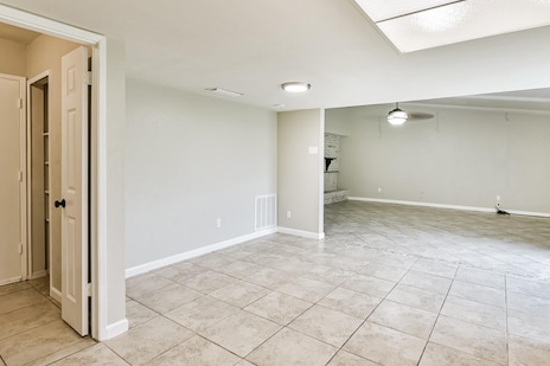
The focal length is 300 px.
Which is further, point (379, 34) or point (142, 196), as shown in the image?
point (142, 196)

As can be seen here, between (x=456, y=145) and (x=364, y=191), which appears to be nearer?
(x=456, y=145)

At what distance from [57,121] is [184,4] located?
6.39 feet

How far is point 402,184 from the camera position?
881 cm

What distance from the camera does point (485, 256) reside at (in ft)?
13.8

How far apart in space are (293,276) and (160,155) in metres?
2.16

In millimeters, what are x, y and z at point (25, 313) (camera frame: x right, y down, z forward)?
(-2137, 1108, 2727)

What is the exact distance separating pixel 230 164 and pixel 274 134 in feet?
3.85

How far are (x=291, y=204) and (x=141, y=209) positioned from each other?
8.55 ft

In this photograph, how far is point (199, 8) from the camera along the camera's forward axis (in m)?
1.67

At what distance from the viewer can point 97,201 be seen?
2230 mm

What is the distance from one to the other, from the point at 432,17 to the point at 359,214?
601 cm

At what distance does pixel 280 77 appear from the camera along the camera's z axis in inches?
120

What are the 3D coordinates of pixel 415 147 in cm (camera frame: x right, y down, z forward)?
(415, -107, 852)

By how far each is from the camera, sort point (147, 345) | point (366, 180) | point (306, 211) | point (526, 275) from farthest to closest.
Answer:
1. point (366, 180)
2. point (306, 211)
3. point (526, 275)
4. point (147, 345)

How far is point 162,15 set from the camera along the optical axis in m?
1.79

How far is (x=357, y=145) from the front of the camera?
957 centimetres

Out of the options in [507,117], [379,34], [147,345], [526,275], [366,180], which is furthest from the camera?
[366,180]

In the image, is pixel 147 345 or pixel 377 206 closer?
pixel 147 345

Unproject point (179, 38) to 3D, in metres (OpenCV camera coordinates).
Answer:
(-0.69, -1.06, 2.13)

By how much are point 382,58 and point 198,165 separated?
2743 millimetres

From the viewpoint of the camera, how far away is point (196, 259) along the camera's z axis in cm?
406

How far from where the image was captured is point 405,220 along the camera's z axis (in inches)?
260
